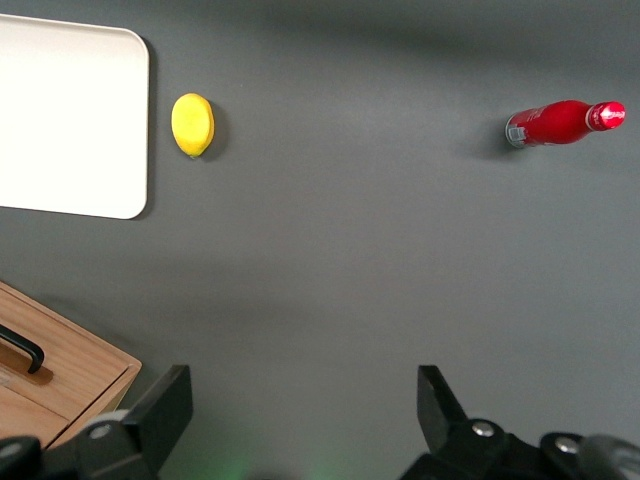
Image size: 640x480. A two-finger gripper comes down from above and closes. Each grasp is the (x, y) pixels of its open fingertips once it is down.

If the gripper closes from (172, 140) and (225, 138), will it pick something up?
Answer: Yes

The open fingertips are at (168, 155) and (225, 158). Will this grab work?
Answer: No

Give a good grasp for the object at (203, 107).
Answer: [[167, 127], [226, 129]]

